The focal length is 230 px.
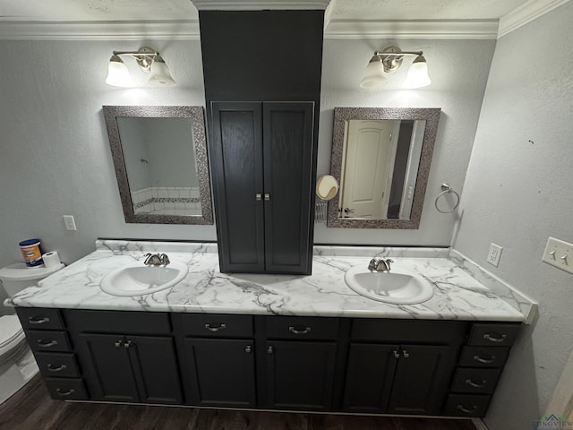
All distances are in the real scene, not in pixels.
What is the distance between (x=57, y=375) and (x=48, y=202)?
1154mm

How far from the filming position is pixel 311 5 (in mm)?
1007

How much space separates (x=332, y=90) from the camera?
1.41m

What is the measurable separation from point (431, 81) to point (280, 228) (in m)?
1.26

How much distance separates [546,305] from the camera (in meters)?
1.01

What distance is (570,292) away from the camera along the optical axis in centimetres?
92

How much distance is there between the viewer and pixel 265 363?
1.26 meters

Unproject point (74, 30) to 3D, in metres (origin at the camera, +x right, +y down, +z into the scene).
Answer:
(-1.26, -1.10, 1.34)

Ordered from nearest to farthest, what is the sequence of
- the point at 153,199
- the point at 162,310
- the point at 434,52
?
the point at 162,310 → the point at 434,52 → the point at 153,199

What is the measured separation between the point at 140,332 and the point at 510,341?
1.92m

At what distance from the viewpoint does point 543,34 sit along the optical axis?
1021mm

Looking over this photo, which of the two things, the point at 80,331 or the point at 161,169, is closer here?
the point at 80,331

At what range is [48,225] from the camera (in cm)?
170

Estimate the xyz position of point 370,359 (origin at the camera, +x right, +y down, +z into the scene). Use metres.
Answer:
(0.45, 0.78, 1.22)

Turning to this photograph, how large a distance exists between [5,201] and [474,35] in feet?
10.7

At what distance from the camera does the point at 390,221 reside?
62.9 inches

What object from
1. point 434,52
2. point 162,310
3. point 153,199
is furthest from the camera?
point 153,199

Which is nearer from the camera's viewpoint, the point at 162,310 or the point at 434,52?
the point at 162,310

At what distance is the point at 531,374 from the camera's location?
1.06 metres

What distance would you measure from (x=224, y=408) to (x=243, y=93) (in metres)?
1.86

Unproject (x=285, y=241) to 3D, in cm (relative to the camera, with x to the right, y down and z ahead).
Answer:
(-1, 16, 134)

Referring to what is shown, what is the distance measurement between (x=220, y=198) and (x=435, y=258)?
1556 millimetres

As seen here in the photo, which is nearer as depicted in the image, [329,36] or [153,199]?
[329,36]
